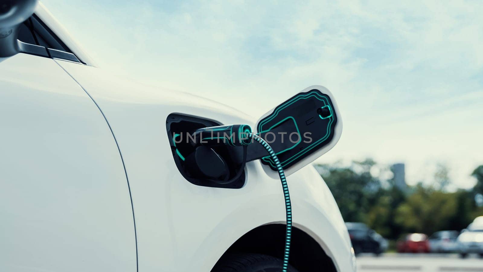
1. At what distance from the camera does the charging cable at column 243, row 140 appear (m)?
around 1.59 metres
2. For this image, determine the depth of the charging port at column 202, row 156. (Unit: m)
around 1.59 metres
3. Where along the depth axis is the charging plug handle at column 223, row 135, counting from the camera (m)?
around 1.59 metres
4. Could you estimate how far the surface at column 295, row 184 is from the camera (m)?
around 1.78 metres
